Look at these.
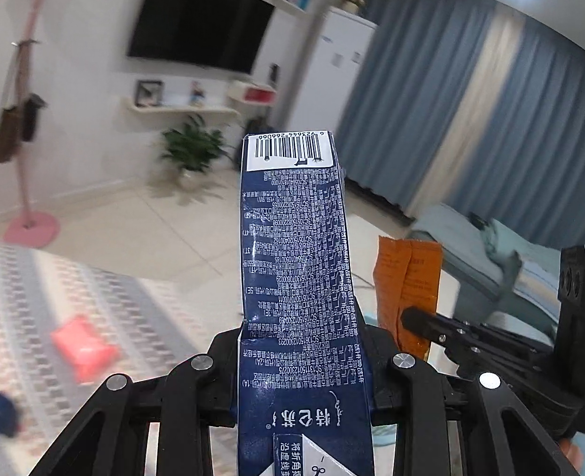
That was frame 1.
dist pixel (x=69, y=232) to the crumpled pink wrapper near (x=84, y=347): 56.7in
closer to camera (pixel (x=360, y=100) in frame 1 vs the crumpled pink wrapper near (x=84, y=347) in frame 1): the crumpled pink wrapper near (x=84, y=347) in frame 1
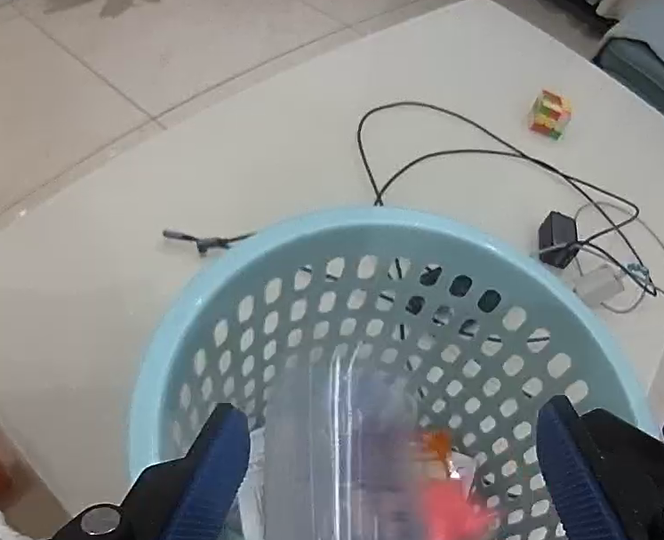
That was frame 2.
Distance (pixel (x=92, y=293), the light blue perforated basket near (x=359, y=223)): 13.2in
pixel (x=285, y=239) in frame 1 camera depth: 3.8in
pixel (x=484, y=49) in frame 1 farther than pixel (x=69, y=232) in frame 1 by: 16.6in
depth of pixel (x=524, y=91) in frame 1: 60.9in
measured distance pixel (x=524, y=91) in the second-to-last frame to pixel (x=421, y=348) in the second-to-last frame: 101.6in
